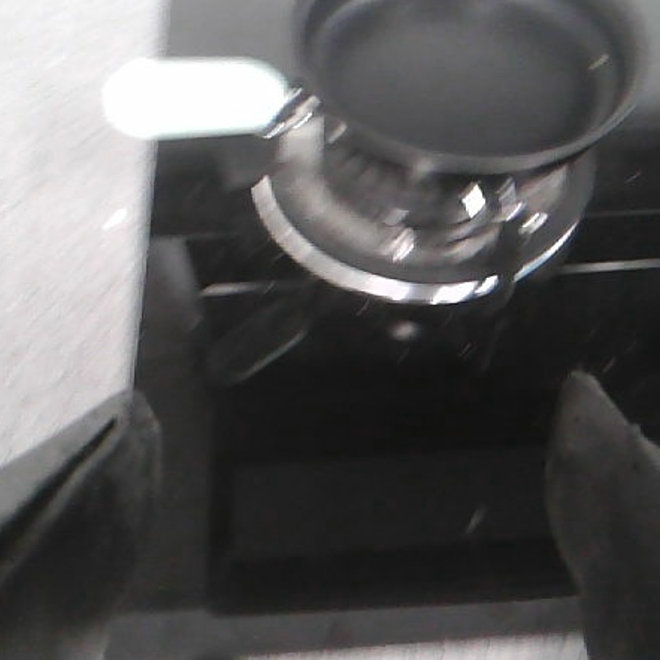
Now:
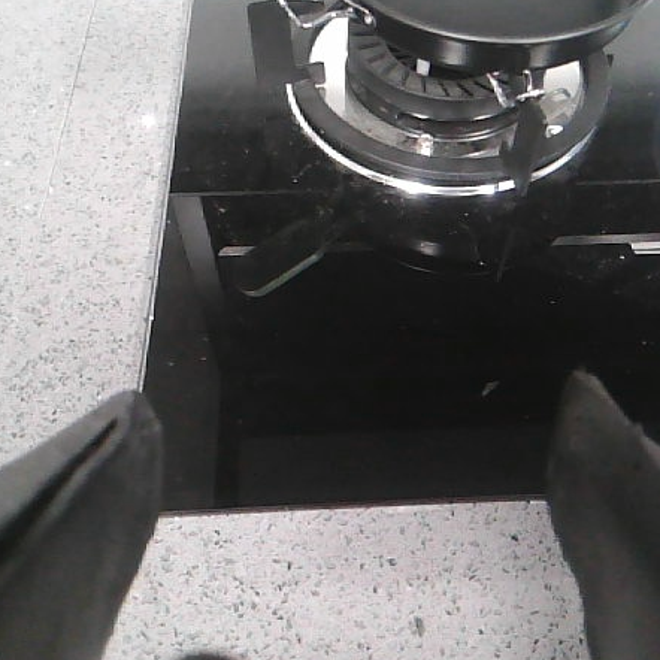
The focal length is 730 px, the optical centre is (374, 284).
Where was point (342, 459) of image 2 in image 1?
[321, 611]
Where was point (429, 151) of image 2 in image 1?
[407, 250]
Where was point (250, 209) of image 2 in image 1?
[222, 320]
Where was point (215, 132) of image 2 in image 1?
[185, 231]
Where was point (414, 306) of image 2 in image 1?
[394, 428]
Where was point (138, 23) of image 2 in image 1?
[103, 106]
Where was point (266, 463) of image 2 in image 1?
[241, 619]
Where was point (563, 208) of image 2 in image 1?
[547, 309]
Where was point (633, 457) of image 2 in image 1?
on the gripper
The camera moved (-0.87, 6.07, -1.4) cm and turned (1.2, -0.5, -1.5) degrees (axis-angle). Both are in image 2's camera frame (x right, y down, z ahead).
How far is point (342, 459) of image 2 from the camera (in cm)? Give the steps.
Match in image 1: (321, 611)
Lens distortion: small
With the camera's turn undone = (321, 611) rotated by (-1.2, 0.5, 1.5) degrees = (318, 628)
Disparity in y = 628 − 459 = 169 px
Pixels from centre = 628 − 284 = 344 px
Depth = (focal length × move down − pixels from centre × move ahead) / disparity = (730 × 6.07 − 344 × (-1.4)) / 169 = (4431.1 − (-481.6)) / 169 = 4912.7 / 169 = 29.1 cm
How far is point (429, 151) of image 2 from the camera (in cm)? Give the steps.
Match in image 1: (407, 250)
Lens distortion: small
With the camera's turn undone = (407, 250) rotated by (-1.2, 0.5, 1.5) degrees = (414, 266)
Disparity in y = 266 − 151 = 115 px
Pixels from centre = 266 − 284 = -18 px
Depth = (focal length × move down − pixels from centre × move ahead) / disparity = (730 × 6.07 − (-18) × (-1.4)) / 115 = (4431.1 − 25.2) / 115 = 4405.9 / 115 = 38.3 cm
